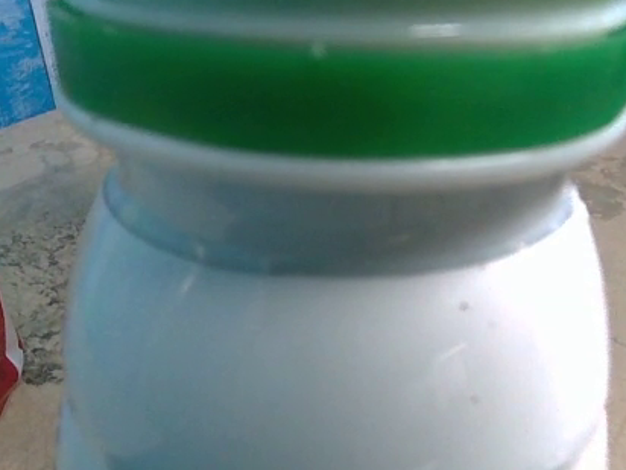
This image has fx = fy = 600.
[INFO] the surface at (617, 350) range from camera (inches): 11.5
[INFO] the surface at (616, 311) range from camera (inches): 12.6
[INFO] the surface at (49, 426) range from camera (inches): 9.9
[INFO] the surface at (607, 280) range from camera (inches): 13.6
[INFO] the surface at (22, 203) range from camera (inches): 17.2
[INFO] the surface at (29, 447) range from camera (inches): 9.5
